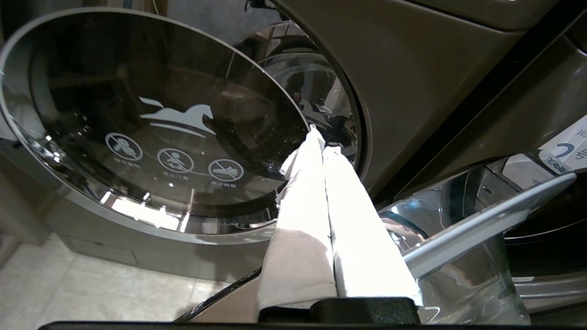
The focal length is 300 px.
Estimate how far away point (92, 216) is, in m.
0.613
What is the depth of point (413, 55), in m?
0.296
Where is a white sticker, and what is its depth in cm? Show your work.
Pixel: (225, 168)
Opposite edges: (208, 170), (243, 170)
Size in pixels = 243 - 208 = 35 px
True size ≈ 5.4 cm
Depth = focal length × true size / size in pixels = 300 × 5.4 / 35 = 46.3 cm
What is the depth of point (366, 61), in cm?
30.1
